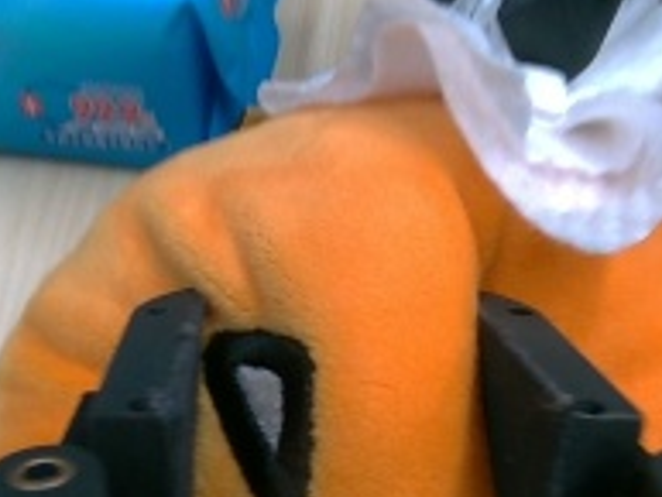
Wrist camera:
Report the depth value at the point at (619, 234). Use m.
0.116 m.
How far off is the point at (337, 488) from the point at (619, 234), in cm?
6.0 cm.
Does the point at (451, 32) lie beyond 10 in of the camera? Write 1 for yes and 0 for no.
0
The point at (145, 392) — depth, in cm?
7.2 cm.
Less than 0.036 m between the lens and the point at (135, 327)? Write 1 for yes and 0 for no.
0
